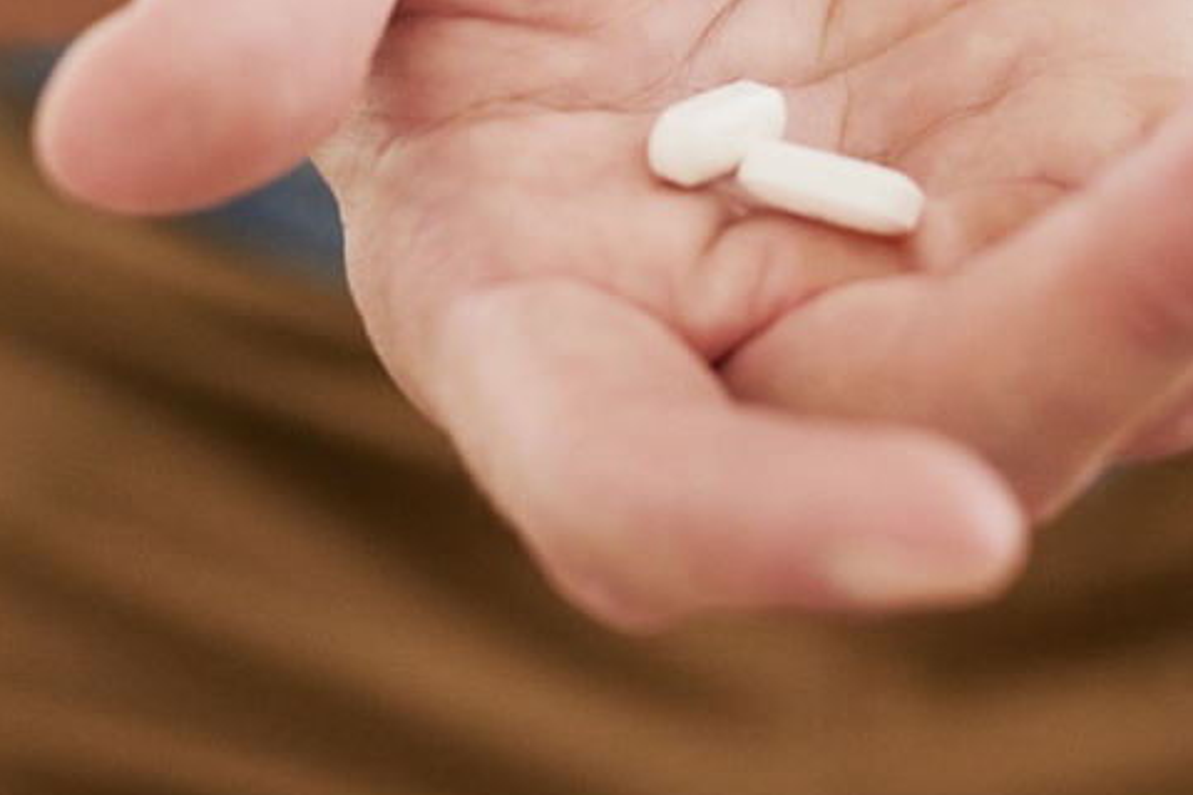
(1) Compute the depth of the white pill seen at (831, 187) in camera coordinates. In centimetres, please. Tell me briefly.
Solution: I'd estimate 45.6 cm.
(2) What is the true length of the white pill seen at (831, 187), not its size in pixels in centimetres? Tell me briefly.
Solution: My estimate is 1.7 cm.
